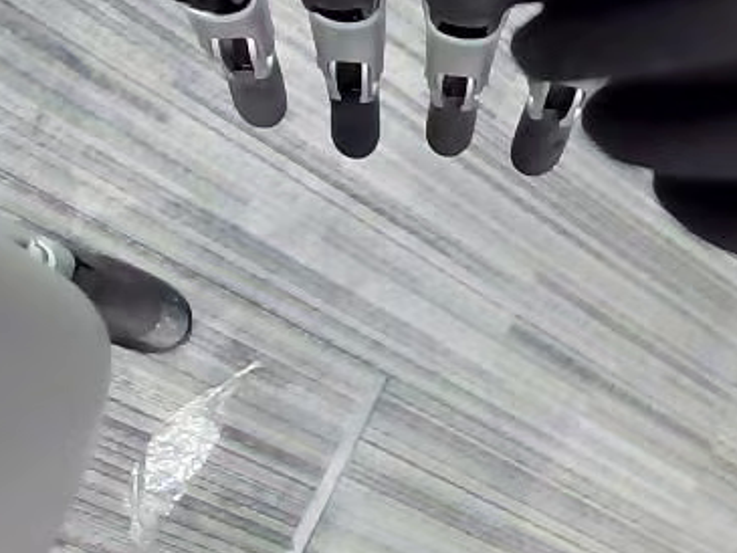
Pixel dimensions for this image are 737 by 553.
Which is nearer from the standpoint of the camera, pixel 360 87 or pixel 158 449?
pixel 360 87

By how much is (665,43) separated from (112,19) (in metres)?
0.651

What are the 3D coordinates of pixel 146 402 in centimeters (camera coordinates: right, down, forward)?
(-20.1, 11.5, 62.6)

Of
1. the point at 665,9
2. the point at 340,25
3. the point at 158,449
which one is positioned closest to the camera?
the point at 665,9

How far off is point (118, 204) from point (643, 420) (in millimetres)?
661

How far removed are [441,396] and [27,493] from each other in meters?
0.545

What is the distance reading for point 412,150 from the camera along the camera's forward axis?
68.6cm

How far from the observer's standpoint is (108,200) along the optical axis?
24.22 inches

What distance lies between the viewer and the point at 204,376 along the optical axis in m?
0.638

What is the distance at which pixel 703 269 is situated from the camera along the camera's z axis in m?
0.797

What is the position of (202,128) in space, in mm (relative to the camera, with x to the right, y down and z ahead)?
(-162, -149, 634)

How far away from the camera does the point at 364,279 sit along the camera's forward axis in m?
0.674

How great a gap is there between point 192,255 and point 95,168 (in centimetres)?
11.6

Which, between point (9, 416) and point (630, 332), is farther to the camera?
point (630, 332)

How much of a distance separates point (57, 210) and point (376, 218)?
29.5 centimetres

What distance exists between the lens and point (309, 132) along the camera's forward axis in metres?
0.658

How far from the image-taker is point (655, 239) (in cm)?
77.5

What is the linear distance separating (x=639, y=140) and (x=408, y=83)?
63.4 cm

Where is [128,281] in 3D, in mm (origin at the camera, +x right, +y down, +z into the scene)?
(-207, 2, 584)

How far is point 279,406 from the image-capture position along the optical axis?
65.6 centimetres

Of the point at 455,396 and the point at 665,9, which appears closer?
the point at 665,9

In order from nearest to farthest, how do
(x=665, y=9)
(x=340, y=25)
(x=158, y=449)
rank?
(x=665, y=9) → (x=340, y=25) → (x=158, y=449)

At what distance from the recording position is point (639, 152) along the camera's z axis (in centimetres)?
8.4
